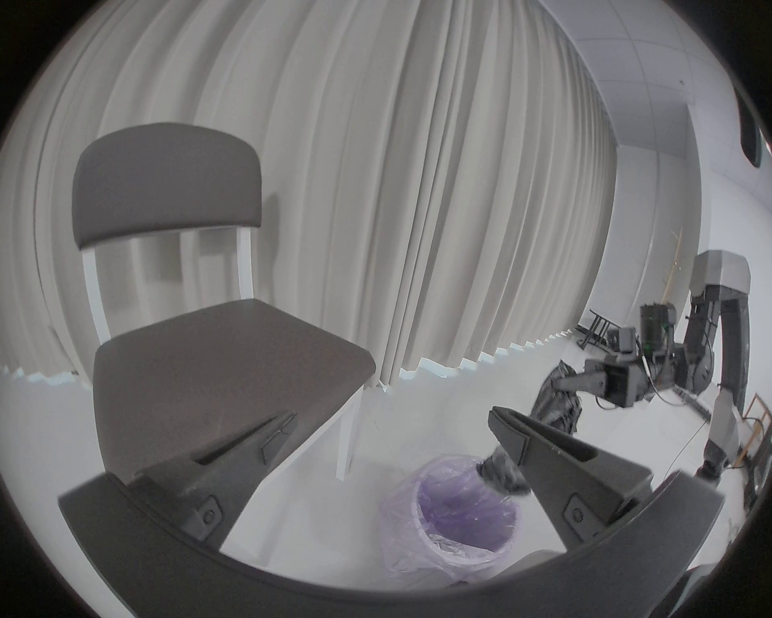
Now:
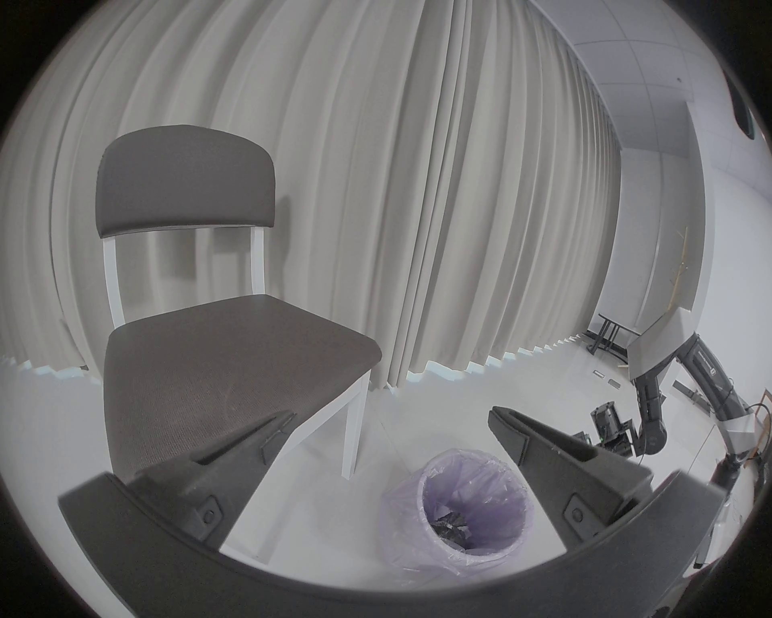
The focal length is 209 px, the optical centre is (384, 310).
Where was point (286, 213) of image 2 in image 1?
[274, 212]
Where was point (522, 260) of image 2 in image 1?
[517, 256]
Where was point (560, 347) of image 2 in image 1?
[551, 342]
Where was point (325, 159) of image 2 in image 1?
[315, 153]
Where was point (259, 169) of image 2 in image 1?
[245, 165]
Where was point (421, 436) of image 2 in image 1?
[415, 434]
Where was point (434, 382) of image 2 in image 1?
[427, 379]
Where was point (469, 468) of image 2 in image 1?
[465, 469]
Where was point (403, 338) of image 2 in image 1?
[396, 337]
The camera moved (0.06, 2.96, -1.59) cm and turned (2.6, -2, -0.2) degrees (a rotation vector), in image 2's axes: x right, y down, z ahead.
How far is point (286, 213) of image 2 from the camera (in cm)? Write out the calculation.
Same point in image 1: (274, 212)
Lens distortion: too large to triangulate
Depth: about 53.7 cm
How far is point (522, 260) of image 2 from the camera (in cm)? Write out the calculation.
Same point in image 1: (517, 256)
Lens distortion: too large to triangulate
Depth: about 102.3 cm
